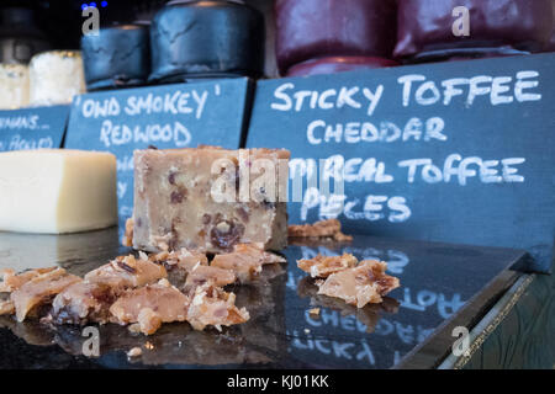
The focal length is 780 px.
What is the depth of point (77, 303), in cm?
35.6
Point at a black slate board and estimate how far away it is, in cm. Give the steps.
Pixel: (158, 122)
Edge pixels: (64, 144), (244, 105)
Apparent size = √((244 - 64)² + (144 - 105)²) = 184 px
Real size ≈ 14.0 cm
Depth = focal length · real size / apparent size = 780 · 14.0 / 184 = 59.3 cm
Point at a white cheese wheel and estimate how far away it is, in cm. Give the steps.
Pixel: (56, 78)
Edge pixels: (31, 101), (80, 53)
Apparent size = √((80 - 31)² + (101 - 53)²) = 69 px
Real size ≈ 6.0 cm
Depth = focal length · real size / apparent size = 780 · 6.0 / 69 = 67.8 cm
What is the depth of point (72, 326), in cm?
35.3
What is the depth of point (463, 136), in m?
0.481
